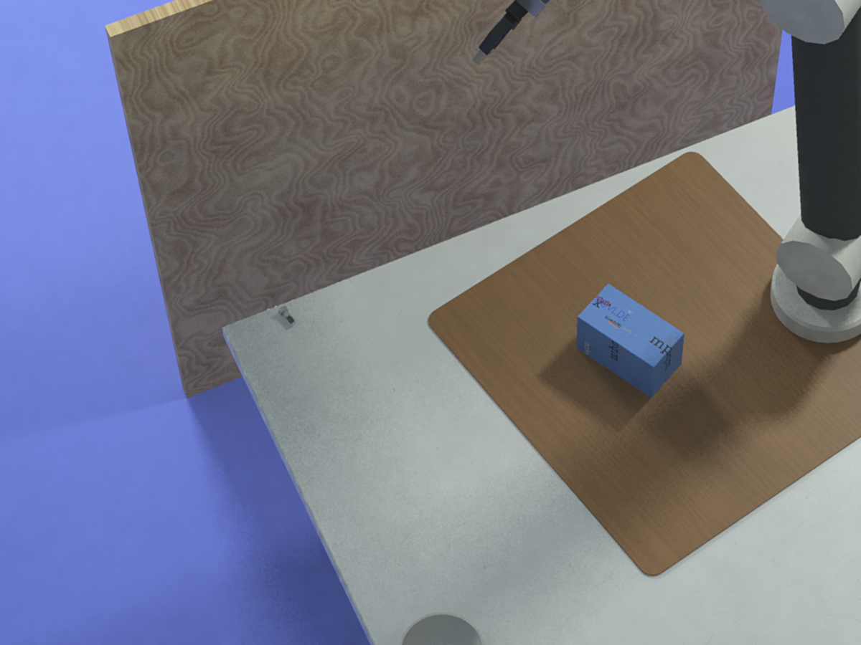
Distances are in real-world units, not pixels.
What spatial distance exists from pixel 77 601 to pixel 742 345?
111.5cm

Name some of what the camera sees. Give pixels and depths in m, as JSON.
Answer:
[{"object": "box", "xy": [629, 340], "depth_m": 3.318}]

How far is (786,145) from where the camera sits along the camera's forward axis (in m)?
3.562

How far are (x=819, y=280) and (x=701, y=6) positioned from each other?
67.2cm

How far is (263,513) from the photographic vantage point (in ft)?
13.058

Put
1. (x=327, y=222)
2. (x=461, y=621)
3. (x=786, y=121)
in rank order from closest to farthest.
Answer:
(x=461, y=621)
(x=786, y=121)
(x=327, y=222)

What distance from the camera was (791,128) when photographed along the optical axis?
3.576 metres

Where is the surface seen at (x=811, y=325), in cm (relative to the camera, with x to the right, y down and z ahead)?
(48.0, 0.4, 337.0)

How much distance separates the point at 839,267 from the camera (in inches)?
127.95

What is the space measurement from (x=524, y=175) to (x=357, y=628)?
2.350 feet

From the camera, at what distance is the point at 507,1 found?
362.3 centimetres

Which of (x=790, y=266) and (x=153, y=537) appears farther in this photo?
(x=153, y=537)

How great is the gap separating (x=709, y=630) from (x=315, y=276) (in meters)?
1.023

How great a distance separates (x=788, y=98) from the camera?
435.5 centimetres

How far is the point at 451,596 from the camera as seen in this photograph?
322.5cm

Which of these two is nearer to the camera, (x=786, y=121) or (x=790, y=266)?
(x=790, y=266)

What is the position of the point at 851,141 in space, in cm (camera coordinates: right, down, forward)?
(48.9, -21.1, 310.8)

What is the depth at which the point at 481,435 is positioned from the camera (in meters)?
3.342
